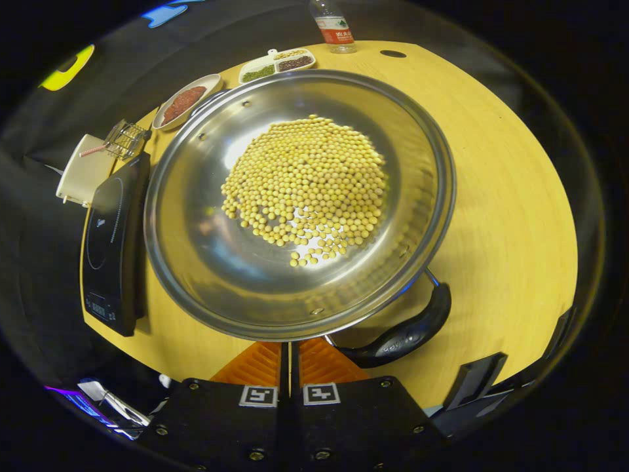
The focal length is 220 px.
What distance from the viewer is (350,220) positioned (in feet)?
0.578

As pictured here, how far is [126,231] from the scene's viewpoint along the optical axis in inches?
8.54

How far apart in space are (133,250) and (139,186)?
11.9 cm

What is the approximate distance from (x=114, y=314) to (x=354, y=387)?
13.69 inches

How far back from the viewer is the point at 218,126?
20.1cm

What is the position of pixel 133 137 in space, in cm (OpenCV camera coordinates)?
(-45.0, -30.1, 33.1)

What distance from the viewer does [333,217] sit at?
0.180m

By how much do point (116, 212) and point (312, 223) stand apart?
0.327m

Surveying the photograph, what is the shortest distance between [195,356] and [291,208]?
240 millimetres

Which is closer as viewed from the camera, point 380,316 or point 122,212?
point 380,316

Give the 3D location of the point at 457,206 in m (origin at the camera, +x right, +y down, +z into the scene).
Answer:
(0.140, -0.032, 0.169)

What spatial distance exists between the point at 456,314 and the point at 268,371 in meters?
0.165

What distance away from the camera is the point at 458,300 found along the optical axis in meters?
0.150

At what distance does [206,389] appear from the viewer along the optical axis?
0.173 feet

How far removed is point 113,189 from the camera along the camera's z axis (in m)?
0.251

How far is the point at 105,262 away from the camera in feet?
0.700

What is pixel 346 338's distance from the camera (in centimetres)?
16.7

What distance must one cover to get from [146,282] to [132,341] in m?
0.156

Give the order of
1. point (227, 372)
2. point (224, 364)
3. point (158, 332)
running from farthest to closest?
1. point (158, 332)
2. point (224, 364)
3. point (227, 372)

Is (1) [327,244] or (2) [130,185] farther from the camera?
(2) [130,185]

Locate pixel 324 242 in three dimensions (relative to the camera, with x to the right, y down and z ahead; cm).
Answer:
(0.9, 0.6, 17.9)

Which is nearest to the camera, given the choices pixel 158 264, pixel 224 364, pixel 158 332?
pixel 158 264

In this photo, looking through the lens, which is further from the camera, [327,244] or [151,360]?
[151,360]
